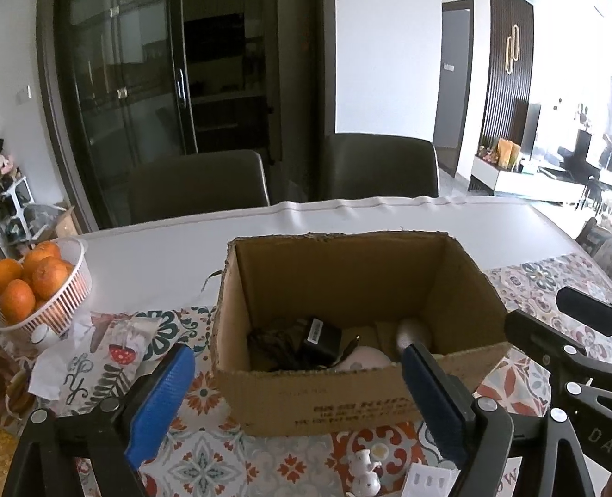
The distance from the camera to the surface at (422, 301) minus the distance to the surface at (210, 450) comes out to 10.8 cm.
The 3D distance between the surface at (299, 68) and the surface at (210, 450) comes to 161.2 cm.
The surface at (422, 301) and the surface at (208, 384) are 28.4 cm apart.
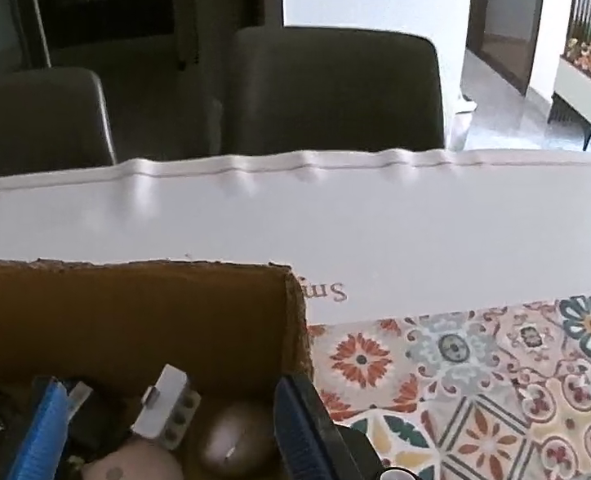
The distance from the camera to the surface at (363, 307) minus the distance to the surface at (351, 455) comes out to 38.8 cm.
The 3D distance between the surface at (351, 455) and the surface at (363, 307) comes to 39.3 cm.
The surface at (385, 170) and the surface at (575, 57) are 226.5 cm apart.
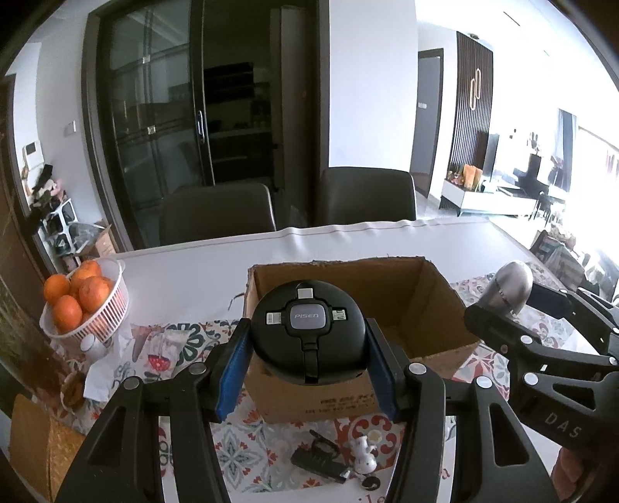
The distance from the camera to the surface at (385, 76) minus the distance to the surface at (457, 320) comes out to 82.0 cm.
The 3D distance between the surface at (385, 76) and the surface at (276, 389) comes to 158.4 cm.
The surface at (457, 320) and the surface at (122, 167) are 182.7 cm apart.
